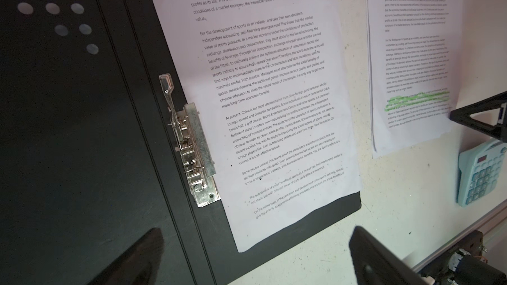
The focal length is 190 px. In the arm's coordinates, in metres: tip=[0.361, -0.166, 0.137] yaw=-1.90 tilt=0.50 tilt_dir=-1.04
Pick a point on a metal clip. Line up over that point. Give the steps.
Metal clip: pixel (192, 142)
Spot straight below the gripper: (213, 172)
Gap right in the picture ~ -0.022 m
Gap up in the picture ~ 0.034 m
Picture right, in the arm's axes = (cos(yaw), sin(yaw)) = (cos(-1.90), sin(-1.90)) = (-0.323, -0.946)
Picture up, in the arm's axes = (-sin(yaw), cos(yaw)) = (0.946, -0.323)
Move = gap right * picture right + gap up * picture up = -0.022 * (-0.323, -0.946) + 0.034 * (0.946, -0.323) = (0.039, 0.010) m
Target = tip + move = (0.361, -0.166) + (0.039, 0.010) = (0.400, -0.156) m
Length of the move = sqrt(0.039**2 + 0.010**2) = 0.040 m
Lined up before the move (within 0.02 m)? 0.040 >= 0.02, so no
